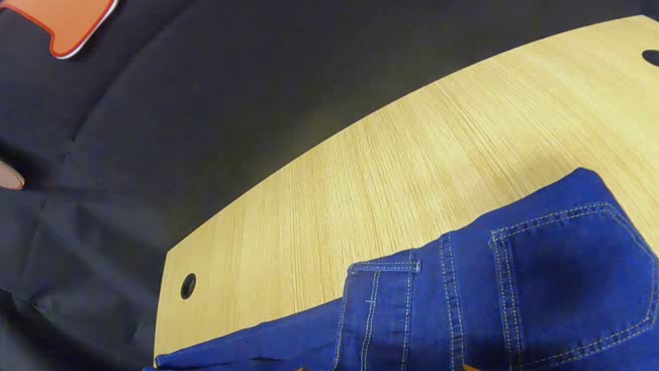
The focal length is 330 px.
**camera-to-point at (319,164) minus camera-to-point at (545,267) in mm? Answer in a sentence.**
The distance from the camera to the point at (319,164) minus the distance to the point at (545,267) comes out to 308 mm.

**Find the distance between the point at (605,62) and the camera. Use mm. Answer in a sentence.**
The camera is separated from the point at (605,62) by 261 mm.

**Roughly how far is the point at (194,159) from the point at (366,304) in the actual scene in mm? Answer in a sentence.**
The estimated distance from the point at (366,304) to the point at (194,159) is 365 mm.

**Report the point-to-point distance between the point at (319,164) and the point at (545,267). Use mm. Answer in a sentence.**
Going straight from the point at (319,164) to the point at (545,267) covers 352 mm.

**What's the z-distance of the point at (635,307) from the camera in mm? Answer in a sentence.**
The distance between the lens and the point at (635,307) is 105 mm.

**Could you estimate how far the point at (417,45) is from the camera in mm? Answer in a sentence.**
From where the picture was taken, the point at (417,45) is about 363 mm away.

